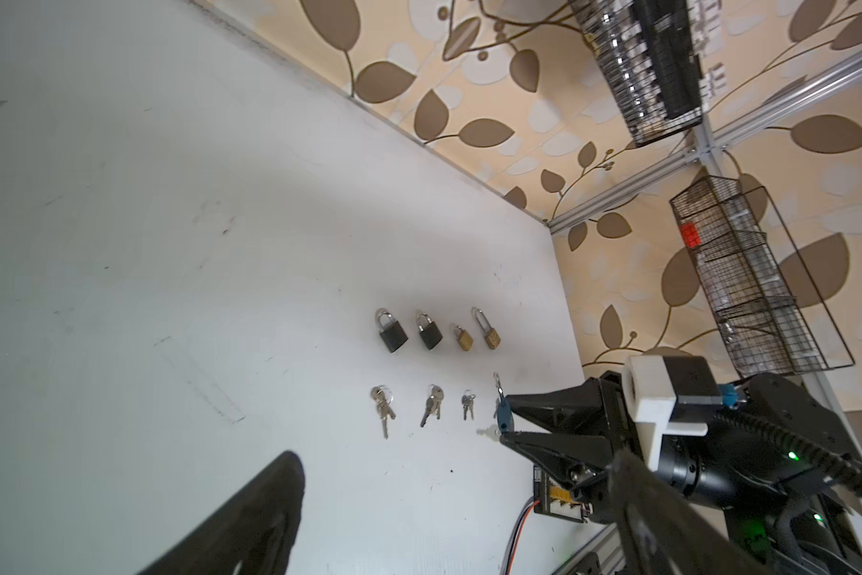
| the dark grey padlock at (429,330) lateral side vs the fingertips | Left. |
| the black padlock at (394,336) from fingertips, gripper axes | 8 cm left, 16 cm down and 29 cm forward. |
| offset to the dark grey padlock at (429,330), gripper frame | 4 cm left, 18 cm down and 34 cm forward. |
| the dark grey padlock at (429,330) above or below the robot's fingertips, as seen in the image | Above. |
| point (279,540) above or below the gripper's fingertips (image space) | Below. |
